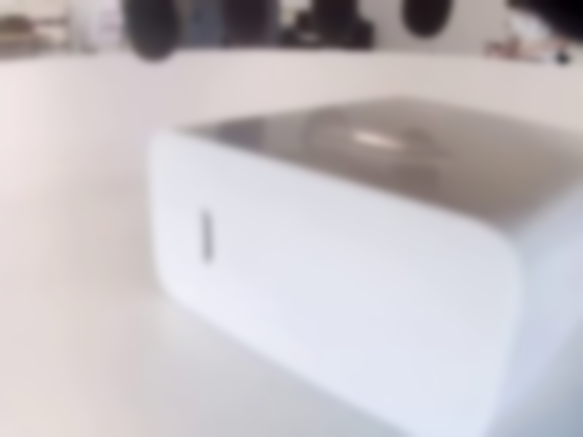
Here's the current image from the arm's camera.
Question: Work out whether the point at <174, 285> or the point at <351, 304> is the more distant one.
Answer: The point at <174, 285>.

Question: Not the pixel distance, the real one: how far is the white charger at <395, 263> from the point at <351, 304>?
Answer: 0.8 cm.

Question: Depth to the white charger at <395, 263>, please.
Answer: 5.7 cm.

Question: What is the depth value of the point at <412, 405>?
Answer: 6.1 cm.

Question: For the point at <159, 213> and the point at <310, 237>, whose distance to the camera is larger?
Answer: The point at <159, 213>.

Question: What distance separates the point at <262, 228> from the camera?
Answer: 7.0 cm.

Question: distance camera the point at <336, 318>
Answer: 6.5 cm.

